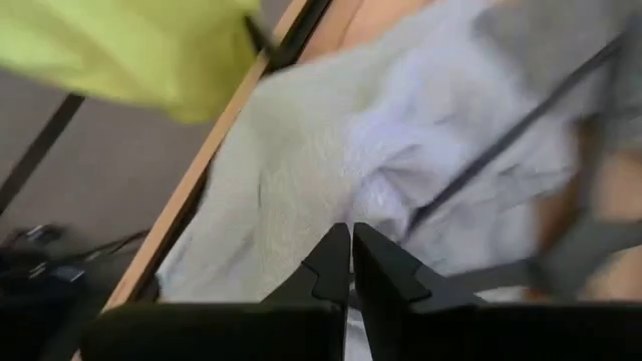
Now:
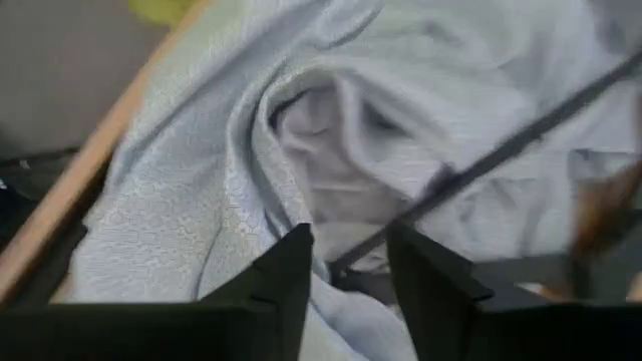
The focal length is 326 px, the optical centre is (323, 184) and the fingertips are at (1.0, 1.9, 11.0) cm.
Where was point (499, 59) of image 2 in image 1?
[437, 121]
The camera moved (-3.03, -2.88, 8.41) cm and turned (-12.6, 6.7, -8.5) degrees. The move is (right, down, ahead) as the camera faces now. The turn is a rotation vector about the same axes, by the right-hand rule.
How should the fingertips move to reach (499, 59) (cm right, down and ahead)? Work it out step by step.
Same point in image 1: (437, 121)
Lens distortion: small
Without the rotation = (437, 121) rotated by (12.6, -6.7, 8.5) degrees = (415, 62)
Parallax in x = 415 - 499 = -84 px
Pixels from centre = 415 - 323 = 92 px
Depth = (focal length × move right - pixels from centre × move ahead) / parallax = (326 × (-3.03) - 92 × 8.41) / (-84) = (-987.78 - 773.72) / (-84) = -1761.5 / (-84) = 21.0 cm
Right of the camera = (x - centre x) × depth / focal length = (499 - 323) × 21.0 / 326 = 11.3 cm
Down from the camera = (y - centre y) × depth / focal length = (59 - 184) × 21.0 / 326 = -8.1 cm
Offset = (right, down, depth) - fingertips = (11.3, -8.1, 21.0) - (1.0, 1.9, 11.0) = (10.3, -10.0, 10.0) cm
Would closing now pinch that exact spot? no
